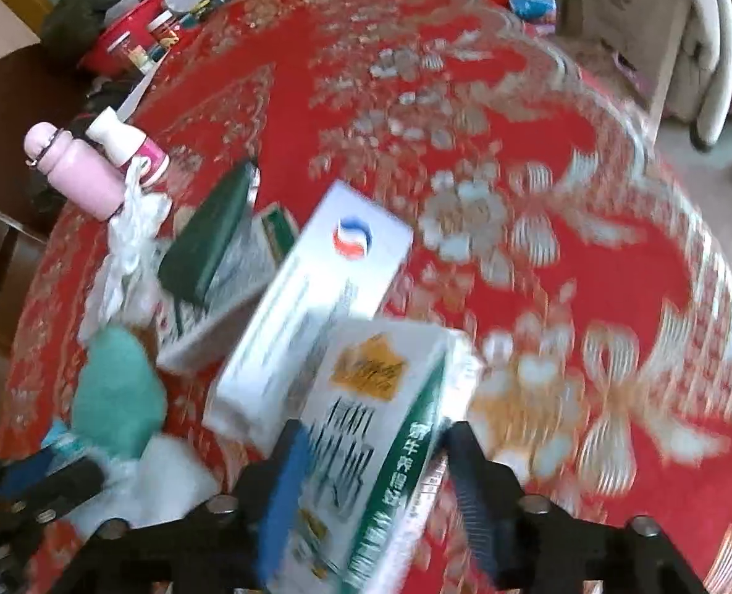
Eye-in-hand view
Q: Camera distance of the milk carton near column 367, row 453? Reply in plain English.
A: The milk carton near column 367, row 453 lies at roughly 0.098 metres from the camera.
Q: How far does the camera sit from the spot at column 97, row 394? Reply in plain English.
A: The depth of the spot at column 97, row 394 is 0.171 metres.
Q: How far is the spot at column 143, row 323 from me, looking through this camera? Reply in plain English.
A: Along the camera's viewing axis, the spot at column 143, row 323 is 0.206 metres out.
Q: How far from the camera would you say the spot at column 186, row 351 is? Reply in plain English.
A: Along the camera's viewing axis, the spot at column 186, row 351 is 0.192 metres out.
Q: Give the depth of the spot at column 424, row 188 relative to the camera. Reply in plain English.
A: The image puts the spot at column 424, row 188 at a depth of 0.210 metres.
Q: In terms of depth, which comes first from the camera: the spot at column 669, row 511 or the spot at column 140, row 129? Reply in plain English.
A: Between the spot at column 669, row 511 and the spot at column 140, row 129, the one that comes first in depth is the spot at column 669, row 511.
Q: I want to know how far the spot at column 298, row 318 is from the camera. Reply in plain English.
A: The camera is separated from the spot at column 298, row 318 by 0.161 metres.
